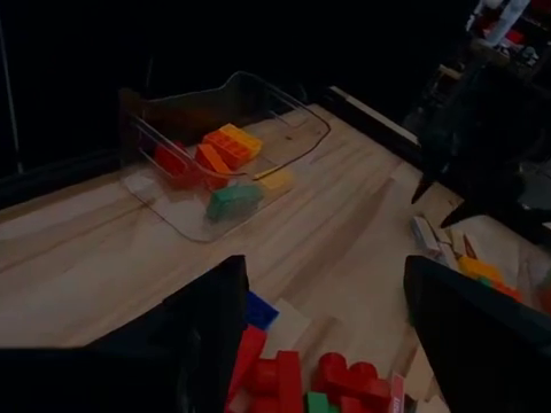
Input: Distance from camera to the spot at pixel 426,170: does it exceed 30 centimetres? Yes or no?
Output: Yes
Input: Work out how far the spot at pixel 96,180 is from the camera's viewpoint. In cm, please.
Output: The depth is 45.6 centimetres.
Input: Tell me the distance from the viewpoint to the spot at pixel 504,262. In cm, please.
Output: Around 65.8 centimetres.
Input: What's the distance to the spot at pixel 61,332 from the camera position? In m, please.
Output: Maybe 0.311 metres.
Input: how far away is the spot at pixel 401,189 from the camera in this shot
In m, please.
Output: Depth: 0.736 metres.
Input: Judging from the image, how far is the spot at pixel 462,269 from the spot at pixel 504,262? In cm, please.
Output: The distance is about 16.5 centimetres.
